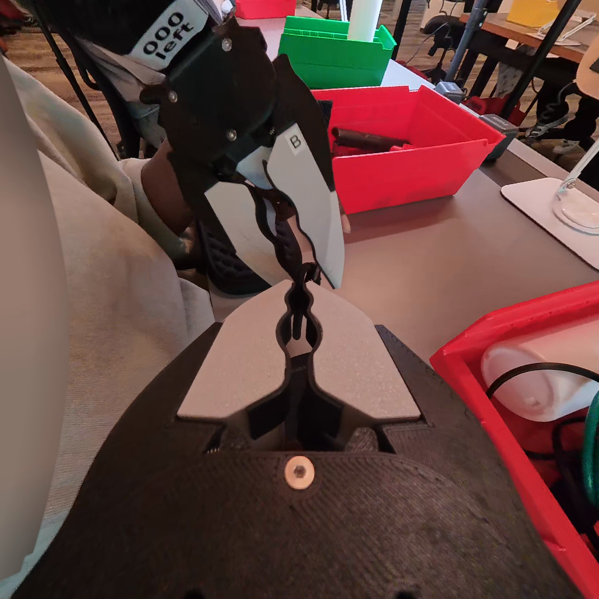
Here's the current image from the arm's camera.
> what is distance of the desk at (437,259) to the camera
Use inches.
14.5 inches
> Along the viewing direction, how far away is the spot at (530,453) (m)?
0.229 metres
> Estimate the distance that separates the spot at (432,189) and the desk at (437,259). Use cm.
13.9 centimetres
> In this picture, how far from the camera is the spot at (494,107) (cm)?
196.6 centimetres
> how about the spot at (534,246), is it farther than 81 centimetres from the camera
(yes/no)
no
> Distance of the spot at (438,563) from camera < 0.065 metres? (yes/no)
yes
